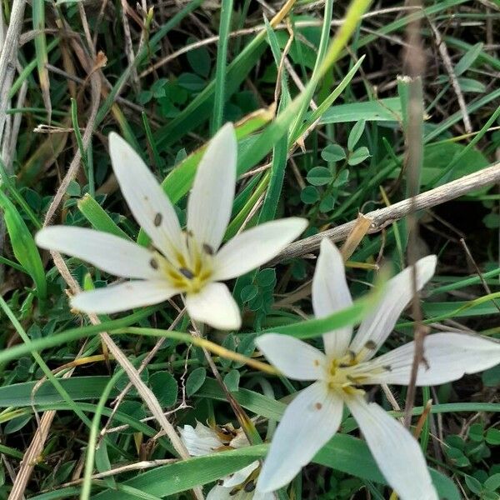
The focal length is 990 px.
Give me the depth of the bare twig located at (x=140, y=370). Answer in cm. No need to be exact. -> 16
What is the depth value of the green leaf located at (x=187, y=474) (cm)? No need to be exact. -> 15
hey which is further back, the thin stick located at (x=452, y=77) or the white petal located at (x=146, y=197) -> thin stick
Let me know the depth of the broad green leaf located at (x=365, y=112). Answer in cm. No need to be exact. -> 18
